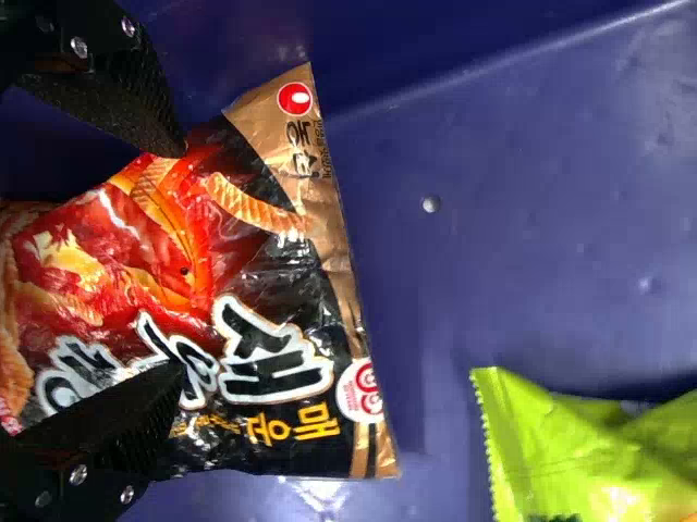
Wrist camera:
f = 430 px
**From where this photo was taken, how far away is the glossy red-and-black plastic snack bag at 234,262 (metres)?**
~0.167 metres

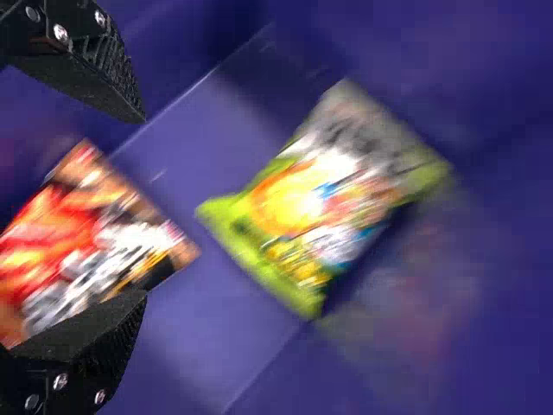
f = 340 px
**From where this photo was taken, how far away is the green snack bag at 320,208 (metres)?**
~0.350 metres

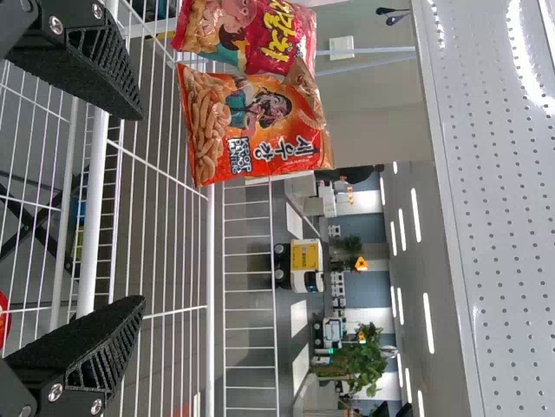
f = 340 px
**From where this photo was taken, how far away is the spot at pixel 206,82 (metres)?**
~0.467 metres

